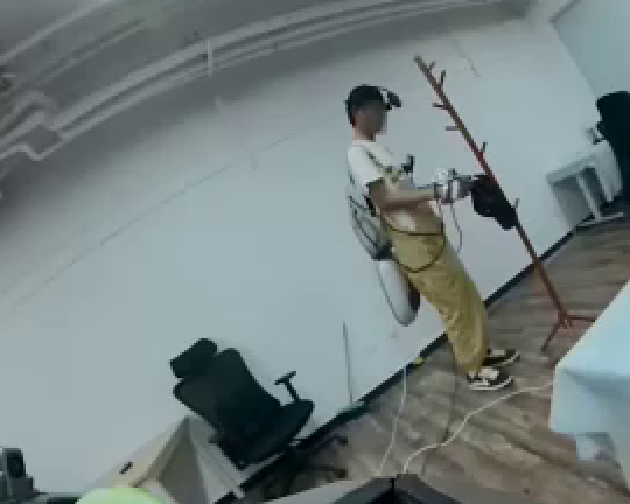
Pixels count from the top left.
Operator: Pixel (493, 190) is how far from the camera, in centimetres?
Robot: About 154.2 centimetres.
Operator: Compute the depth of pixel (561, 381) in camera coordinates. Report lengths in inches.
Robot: About 15.9 inches.
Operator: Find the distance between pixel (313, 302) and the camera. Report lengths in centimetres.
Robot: About 265.9 centimetres.
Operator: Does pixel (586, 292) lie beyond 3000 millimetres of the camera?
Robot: No.
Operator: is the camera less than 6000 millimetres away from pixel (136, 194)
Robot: Yes.
